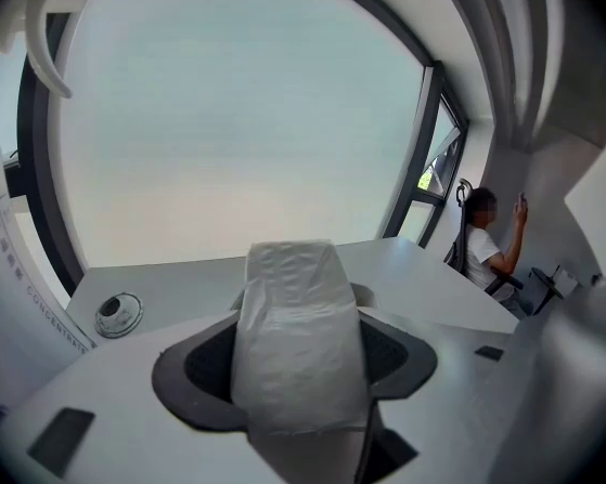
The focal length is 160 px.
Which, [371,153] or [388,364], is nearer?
[388,364]

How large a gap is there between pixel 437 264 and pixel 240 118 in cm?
72.3

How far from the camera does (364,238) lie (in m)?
0.99

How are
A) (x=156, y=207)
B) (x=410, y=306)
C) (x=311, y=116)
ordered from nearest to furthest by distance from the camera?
(x=410, y=306) → (x=156, y=207) → (x=311, y=116)

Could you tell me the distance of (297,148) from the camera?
21.07 inches

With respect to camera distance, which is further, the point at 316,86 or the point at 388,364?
the point at 316,86

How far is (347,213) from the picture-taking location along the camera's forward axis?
0.82m

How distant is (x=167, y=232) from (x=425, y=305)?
0.73 meters

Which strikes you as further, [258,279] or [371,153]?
[371,153]

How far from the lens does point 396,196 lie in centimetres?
90.5

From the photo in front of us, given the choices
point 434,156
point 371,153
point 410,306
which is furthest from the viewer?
point 434,156

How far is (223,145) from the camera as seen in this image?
42.1 cm

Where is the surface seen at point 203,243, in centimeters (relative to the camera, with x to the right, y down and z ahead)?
(-37.0, 0.8, 55.1)

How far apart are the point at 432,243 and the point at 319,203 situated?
4.450ft

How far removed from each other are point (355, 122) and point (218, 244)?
75.1 cm

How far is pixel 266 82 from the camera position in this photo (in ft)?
1.21

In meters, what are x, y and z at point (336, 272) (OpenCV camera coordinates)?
(0.021, 0.019, 0.102)

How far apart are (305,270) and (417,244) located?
70.32 inches

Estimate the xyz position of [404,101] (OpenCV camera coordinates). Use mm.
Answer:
(556, -743, 614)

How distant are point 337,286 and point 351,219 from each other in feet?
2.64

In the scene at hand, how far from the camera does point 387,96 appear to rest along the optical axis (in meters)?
0.56

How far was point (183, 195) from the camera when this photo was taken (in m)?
0.44

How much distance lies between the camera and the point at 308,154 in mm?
565
